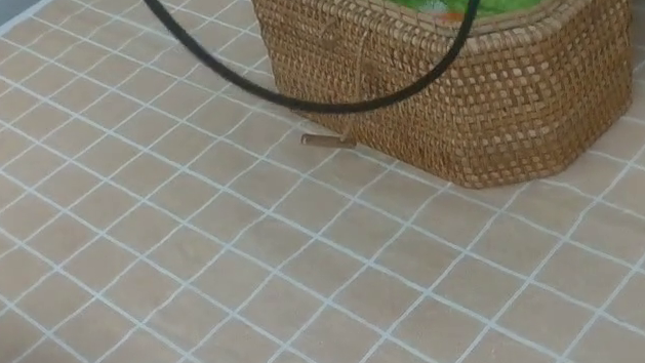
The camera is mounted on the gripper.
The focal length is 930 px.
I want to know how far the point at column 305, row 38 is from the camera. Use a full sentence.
Seen from the camera, the point at column 305, row 38 lies at a depth of 65.0 cm.
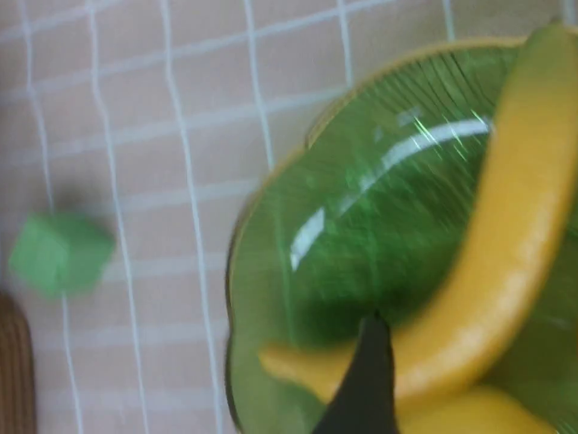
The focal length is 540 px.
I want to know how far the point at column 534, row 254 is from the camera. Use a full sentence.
Seen from the camera, the point at column 534, row 254 lies at a depth of 18.1 cm.
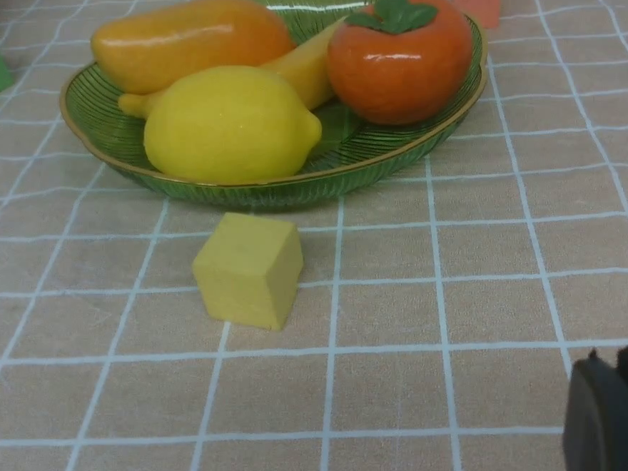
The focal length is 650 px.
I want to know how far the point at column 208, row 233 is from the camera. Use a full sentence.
Seen from the camera, the point at column 208, row 233 lies at a depth of 33.8 cm.
